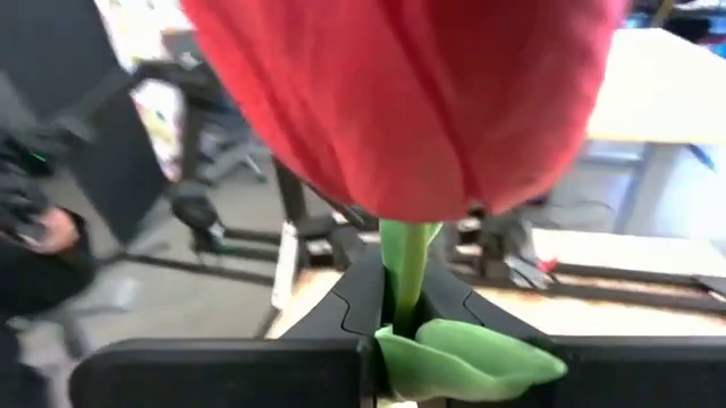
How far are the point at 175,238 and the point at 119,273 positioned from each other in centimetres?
35.2

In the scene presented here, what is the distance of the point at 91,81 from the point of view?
2.007 metres

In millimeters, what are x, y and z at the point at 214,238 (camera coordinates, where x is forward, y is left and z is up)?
(804, 319, -83)

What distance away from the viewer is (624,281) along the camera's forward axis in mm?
628

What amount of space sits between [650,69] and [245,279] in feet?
7.185

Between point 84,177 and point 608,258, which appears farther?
point 84,177

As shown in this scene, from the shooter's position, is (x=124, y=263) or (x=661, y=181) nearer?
(x=661, y=181)

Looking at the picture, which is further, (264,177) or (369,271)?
(264,177)

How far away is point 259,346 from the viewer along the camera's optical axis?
0.115ft

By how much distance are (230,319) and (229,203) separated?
1.055 metres

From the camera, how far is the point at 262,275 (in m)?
1.936

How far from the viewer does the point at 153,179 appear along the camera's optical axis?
2498mm

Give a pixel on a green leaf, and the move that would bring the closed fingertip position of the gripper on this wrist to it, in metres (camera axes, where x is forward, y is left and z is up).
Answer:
[465,354], offset (-0.051, -0.006, -0.006)

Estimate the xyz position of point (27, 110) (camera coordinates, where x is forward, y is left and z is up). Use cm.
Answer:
(167.6, 153.5, 41.5)

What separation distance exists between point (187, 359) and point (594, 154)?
316.3 centimetres

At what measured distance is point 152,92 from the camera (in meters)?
2.435

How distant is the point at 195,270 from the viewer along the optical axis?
6.631 feet

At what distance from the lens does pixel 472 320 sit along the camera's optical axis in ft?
0.210
